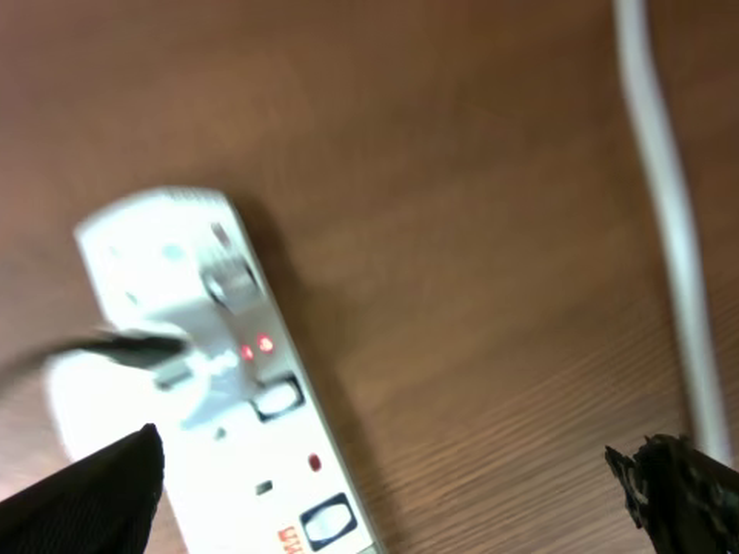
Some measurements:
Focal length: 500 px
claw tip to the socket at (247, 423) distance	131 mm
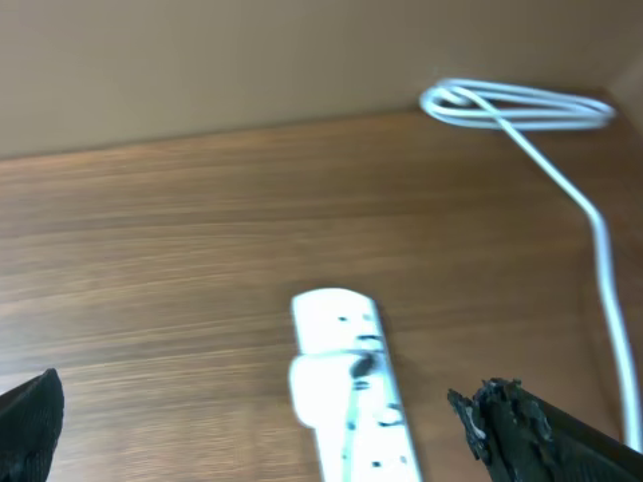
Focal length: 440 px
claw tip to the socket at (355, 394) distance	221 mm
